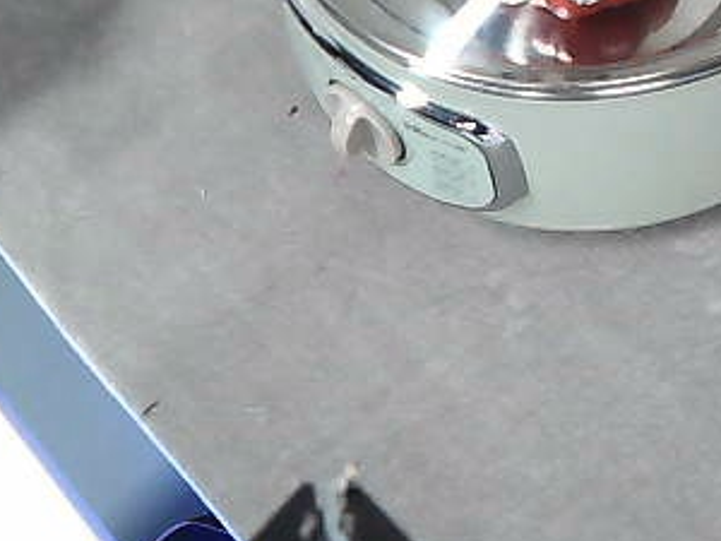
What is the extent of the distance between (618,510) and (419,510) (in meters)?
0.080

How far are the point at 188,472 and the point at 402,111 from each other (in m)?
0.189

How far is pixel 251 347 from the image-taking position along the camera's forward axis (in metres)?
0.485

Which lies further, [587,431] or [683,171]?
[587,431]

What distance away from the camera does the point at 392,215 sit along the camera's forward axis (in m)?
0.494

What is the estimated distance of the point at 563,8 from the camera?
0.421 metres

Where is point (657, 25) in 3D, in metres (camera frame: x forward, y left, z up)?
(0.465, -0.125, 0.103)

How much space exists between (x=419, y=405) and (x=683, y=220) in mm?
137

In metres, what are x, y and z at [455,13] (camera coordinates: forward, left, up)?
(0.483, -0.042, 0.113)

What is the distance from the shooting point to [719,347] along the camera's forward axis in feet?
1.460

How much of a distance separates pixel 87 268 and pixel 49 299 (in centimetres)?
2.3

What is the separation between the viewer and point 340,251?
493mm

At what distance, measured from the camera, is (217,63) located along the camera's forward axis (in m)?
0.539

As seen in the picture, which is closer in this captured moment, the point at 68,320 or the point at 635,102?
the point at 635,102

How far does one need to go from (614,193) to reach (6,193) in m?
0.299

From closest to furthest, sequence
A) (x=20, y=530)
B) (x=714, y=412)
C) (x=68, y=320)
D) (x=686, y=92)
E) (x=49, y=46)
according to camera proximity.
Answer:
1. (x=686, y=92)
2. (x=714, y=412)
3. (x=20, y=530)
4. (x=68, y=320)
5. (x=49, y=46)

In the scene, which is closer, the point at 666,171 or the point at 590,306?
the point at 666,171

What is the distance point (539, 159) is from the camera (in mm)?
389

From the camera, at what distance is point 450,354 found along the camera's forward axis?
1.532 feet

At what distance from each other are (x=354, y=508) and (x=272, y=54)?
0.436 meters

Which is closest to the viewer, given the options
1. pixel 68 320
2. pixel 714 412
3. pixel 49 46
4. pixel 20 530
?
pixel 714 412

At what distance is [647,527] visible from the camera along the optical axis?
42.7cm

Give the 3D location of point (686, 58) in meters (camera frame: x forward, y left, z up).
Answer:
(0.346, -0.102, 0.066)
